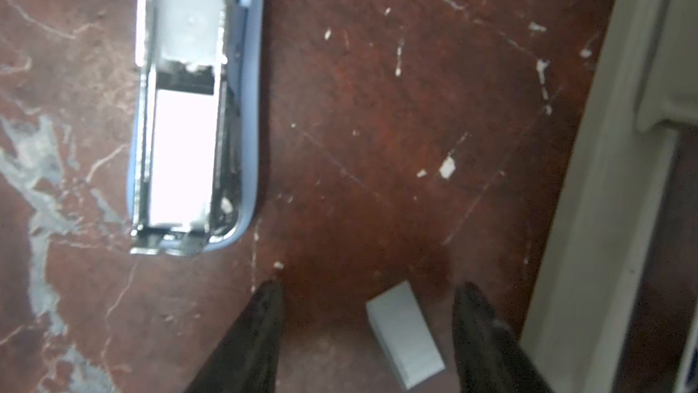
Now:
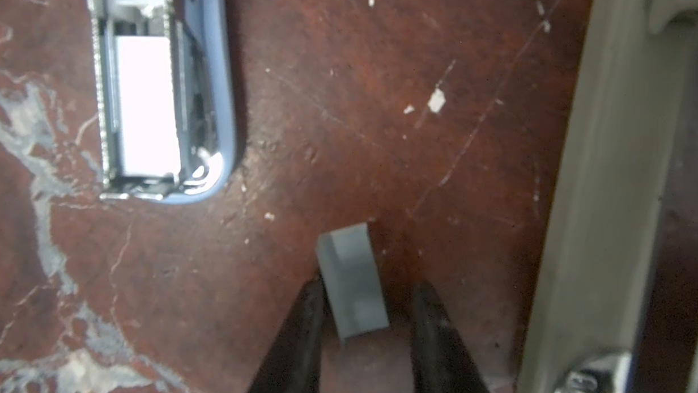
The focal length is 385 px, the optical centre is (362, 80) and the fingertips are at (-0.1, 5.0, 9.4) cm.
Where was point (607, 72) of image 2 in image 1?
[598, 158]
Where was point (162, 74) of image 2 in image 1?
[204, 131]
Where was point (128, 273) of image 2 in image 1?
[126, 315]
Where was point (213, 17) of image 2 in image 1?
[251, 74]
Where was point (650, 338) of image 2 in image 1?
out of view
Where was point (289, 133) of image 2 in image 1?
[307, 187]
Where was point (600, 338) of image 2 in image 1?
[573, 391]
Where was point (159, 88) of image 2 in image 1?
[198, 144]
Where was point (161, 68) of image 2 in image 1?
[203, 126]
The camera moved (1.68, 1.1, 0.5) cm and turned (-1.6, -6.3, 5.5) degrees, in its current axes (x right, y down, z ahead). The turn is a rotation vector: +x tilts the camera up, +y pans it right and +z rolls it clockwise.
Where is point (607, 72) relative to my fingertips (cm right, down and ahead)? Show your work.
Same point in image 1: (598, 158)
Lens distortion: small
Corrected for the turn = (598, 158) rotated by (1.6, 6.3, -5.5) degrees = (666, 126)
Disparity in x = 666 - 607 = 59 px
Pixels from centre = 666 - 362 = 304 px
Depth = (focal length * move right - pixels from centre * move ahead) / disparity = (385 * 1.68 - 304 * 0.5) / 59 = (646.8 - 152) / 59 = 494.8 / 59 = 8.4 cm
Right of the camera = (x - centre x) * depth / focal length = (607 - 362) * 8.4 / 385 = 5.3 cm
Down from the camera = (y - centre y) * depth / focal length = (72 - 80) * 8.4 / 385 = -0.2 cm
From the fingertips = (right, down, depth) - fingertips = (5.3, -0.2, 8.4) - (-0.1, 5.0, 9.4) = (5.4, -5.2, -1.0) cm
Is that point where the fingertips would close? no
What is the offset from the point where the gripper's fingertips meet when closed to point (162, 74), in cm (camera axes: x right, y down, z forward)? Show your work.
Same point in image 1: (204, 131)
Lens distortion: small
Corrected for the turn = (204, 131) rotated by (1.6, 6.3, -5.5) degrees = (257, 131)
Disparity in x = 257 - 162 = 95 px
Pixels from centre = 257 - 362 = -105 px
Depth = (focal length * move right - pixels from centre * move ahead) / disparity = (385 * 1.68 - (-105) * 0.5) / 95 = (646.8 - (-52.5)) / 95 = 699.3 / 95 = 7.4 cm
Right of the camera = (x - centre x) * depth / focal length = (162 - 362) * 7.4 / 385 = -3.8 cm
Down from the camera = (y - centre y) * depth / focal length = (74 - 80) * 7.4 / 385 = -0.1 cm
From the fingertips = (right, down, depth) - fingertips = (-3.8, -0.1, 7.4) - (-0.1, 5.0, 9.4) = (-3.7, -5.1, -2.0) cm
Is that point where the fingertips would close? no
